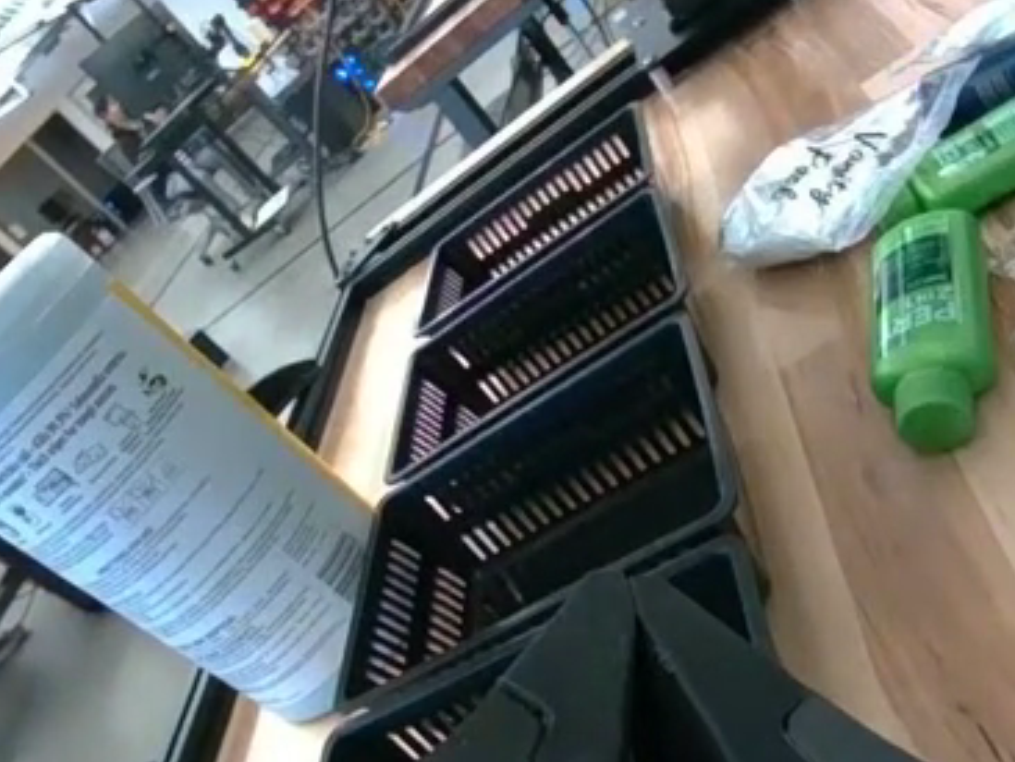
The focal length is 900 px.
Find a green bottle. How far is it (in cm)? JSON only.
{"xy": [935, 367], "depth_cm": 27.7}
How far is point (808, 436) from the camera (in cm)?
32.6
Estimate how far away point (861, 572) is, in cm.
27.1
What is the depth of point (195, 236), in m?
5.663
